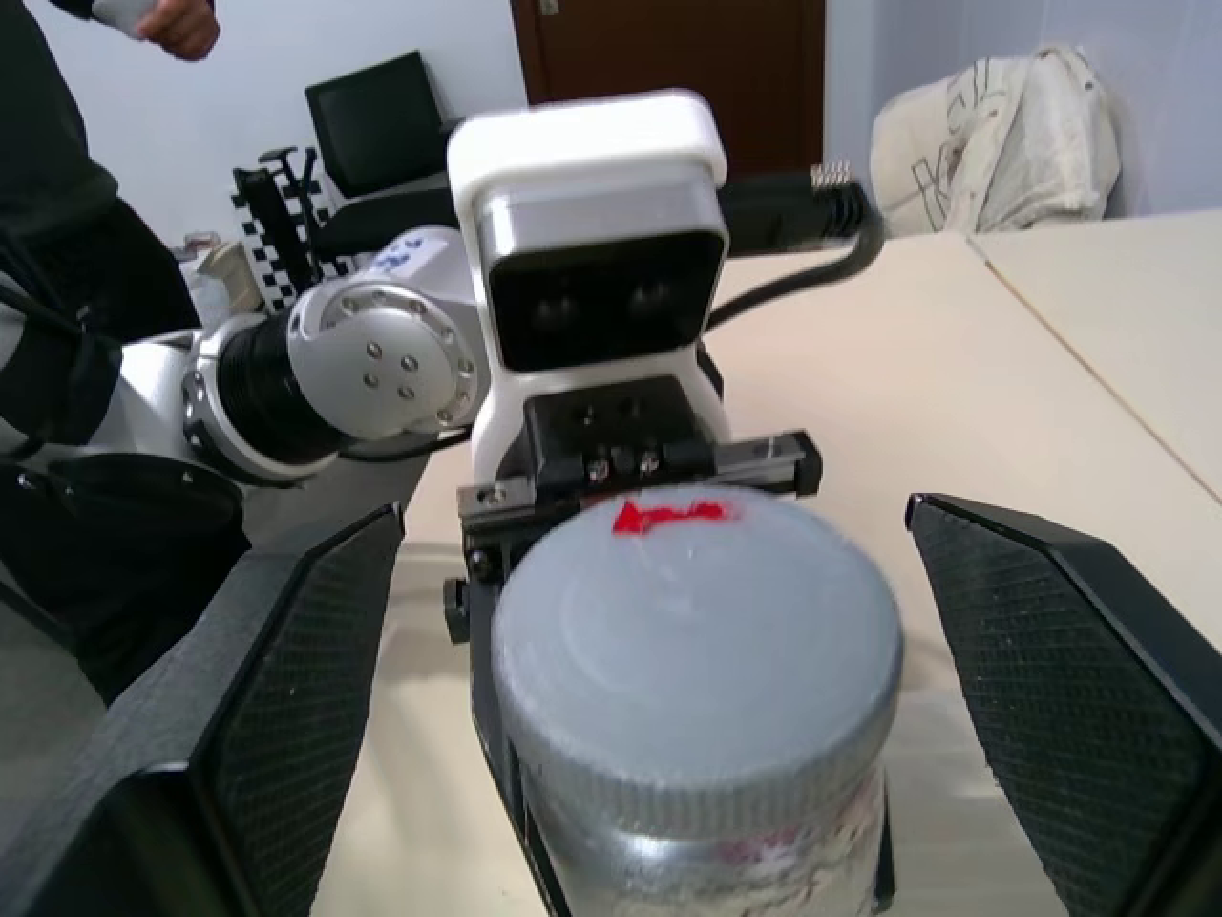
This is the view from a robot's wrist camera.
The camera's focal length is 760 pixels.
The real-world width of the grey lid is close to 4.1 cm.
